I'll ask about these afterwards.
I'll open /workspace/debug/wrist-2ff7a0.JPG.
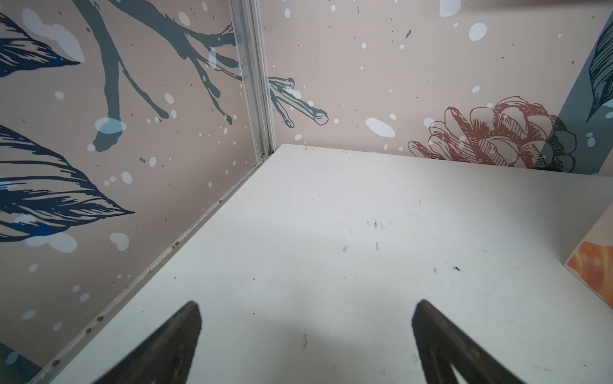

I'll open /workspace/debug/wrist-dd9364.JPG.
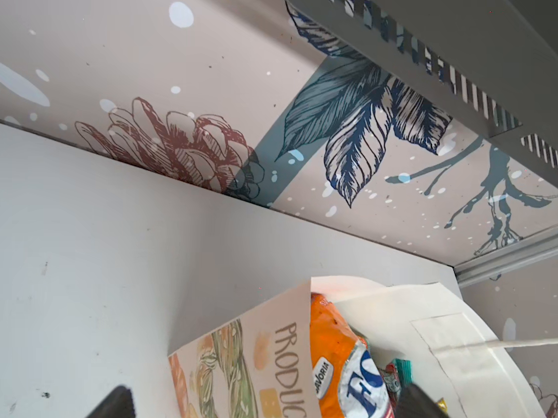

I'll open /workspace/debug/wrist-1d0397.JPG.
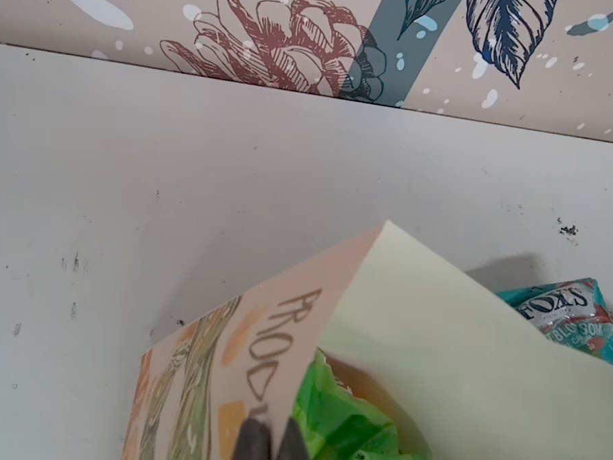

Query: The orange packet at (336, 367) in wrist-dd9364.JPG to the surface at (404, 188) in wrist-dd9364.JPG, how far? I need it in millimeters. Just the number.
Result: 452
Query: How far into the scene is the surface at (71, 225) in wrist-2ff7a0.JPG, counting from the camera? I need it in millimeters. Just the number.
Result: 231
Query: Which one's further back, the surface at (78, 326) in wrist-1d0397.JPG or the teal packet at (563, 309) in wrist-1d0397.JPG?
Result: teal packet at (563, 309) in wrist-1d0397.JPG
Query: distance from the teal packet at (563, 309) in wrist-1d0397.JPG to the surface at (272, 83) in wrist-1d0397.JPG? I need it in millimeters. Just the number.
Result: 368
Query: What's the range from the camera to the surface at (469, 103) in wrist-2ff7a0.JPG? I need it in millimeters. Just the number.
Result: 391
